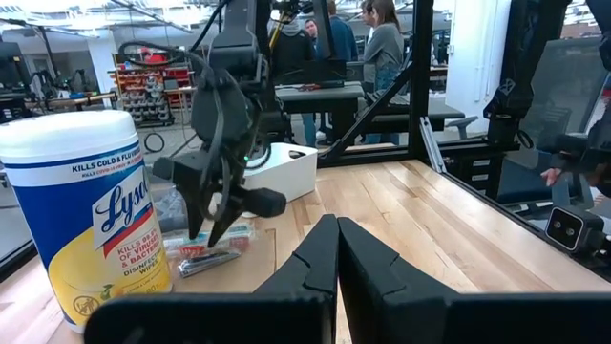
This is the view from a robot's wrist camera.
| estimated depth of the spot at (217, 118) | 32.9 centimetres. |
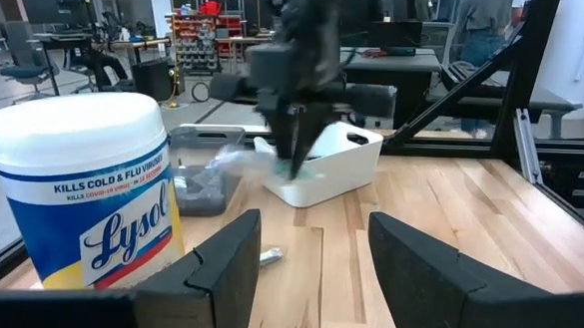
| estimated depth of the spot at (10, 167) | 18.5 centimetres. |
